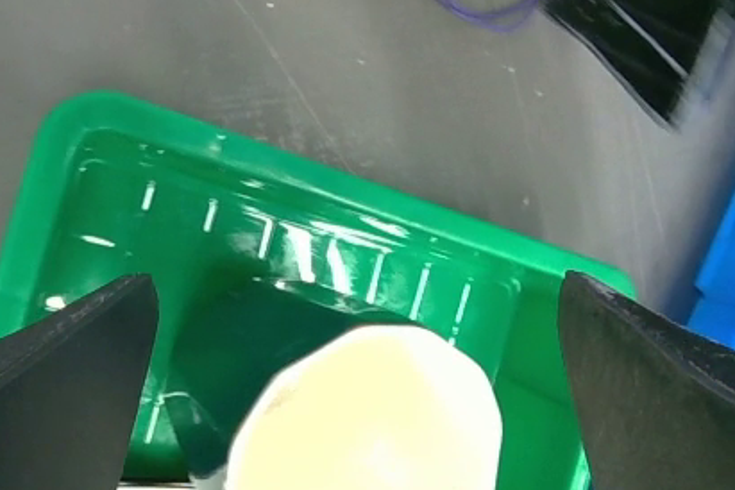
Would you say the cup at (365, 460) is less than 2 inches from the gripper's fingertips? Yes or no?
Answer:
No.
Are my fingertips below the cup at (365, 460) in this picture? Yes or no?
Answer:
No.
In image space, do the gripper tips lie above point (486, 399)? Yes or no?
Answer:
Yes.
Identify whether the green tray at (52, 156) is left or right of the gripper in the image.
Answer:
left
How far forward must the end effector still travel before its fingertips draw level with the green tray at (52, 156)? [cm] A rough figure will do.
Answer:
5
